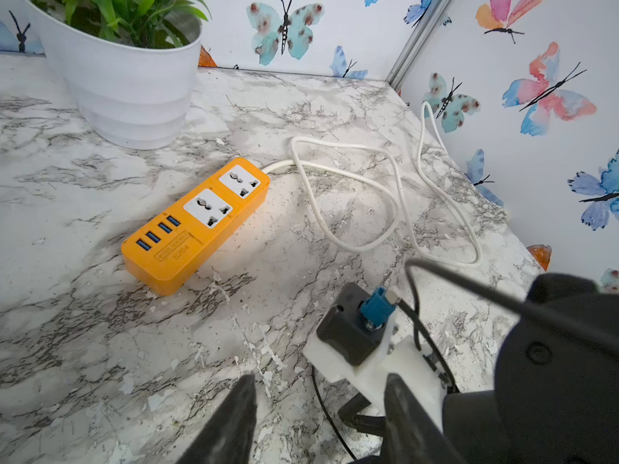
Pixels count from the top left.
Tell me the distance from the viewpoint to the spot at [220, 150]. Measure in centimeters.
Its depth is about 34.4 cm.
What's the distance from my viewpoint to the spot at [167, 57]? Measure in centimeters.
Approximately 22.6 cm.
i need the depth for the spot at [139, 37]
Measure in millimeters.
Approximately 220 mm.
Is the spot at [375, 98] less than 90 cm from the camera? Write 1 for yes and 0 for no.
1
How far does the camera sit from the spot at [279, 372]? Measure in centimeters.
23.6 cm from the camera.
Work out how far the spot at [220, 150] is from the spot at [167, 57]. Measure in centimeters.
Around 12.4 cm.
